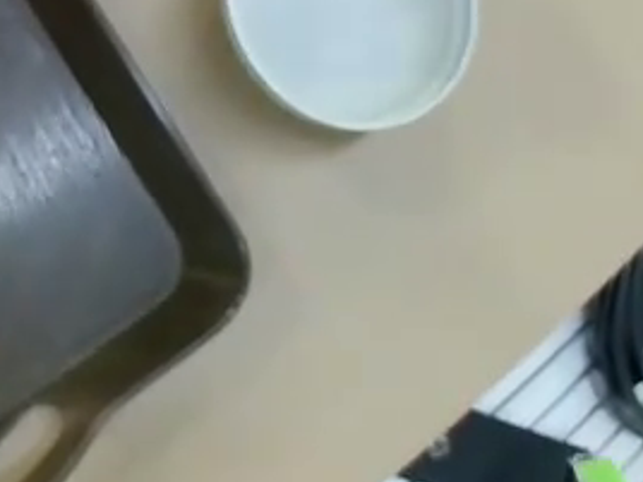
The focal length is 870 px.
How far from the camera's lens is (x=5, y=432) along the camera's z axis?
0.332 m

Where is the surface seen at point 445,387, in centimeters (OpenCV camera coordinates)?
(6.2, 7.3, 42.7)

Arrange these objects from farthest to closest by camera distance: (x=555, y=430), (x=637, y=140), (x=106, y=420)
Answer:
(x=555, y=430) > (x=637, y=140) > (x=106, y=420)

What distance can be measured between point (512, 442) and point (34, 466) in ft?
1.206

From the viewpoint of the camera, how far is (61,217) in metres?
0.347

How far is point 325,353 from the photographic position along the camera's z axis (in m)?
0.407

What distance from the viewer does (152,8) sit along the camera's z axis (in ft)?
1.209

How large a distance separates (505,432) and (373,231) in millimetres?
254

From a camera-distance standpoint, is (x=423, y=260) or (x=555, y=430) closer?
(x=423, y=260)

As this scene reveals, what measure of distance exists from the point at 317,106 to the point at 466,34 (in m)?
0.073

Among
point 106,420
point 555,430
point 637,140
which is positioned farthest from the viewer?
point 555,430

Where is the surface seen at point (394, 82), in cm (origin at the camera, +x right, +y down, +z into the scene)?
(3.3, -6.9, 37.7)

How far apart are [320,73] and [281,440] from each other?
167 millimetres

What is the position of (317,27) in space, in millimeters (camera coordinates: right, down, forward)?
(-1, -93, 373)

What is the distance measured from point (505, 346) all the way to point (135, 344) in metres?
0.188

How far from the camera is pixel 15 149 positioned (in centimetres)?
33.8

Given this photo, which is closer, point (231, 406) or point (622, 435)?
point (231, 406)

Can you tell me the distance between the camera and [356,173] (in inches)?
16.05

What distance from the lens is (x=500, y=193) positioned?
0.435m

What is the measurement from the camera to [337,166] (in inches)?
15.90

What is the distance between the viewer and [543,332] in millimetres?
441
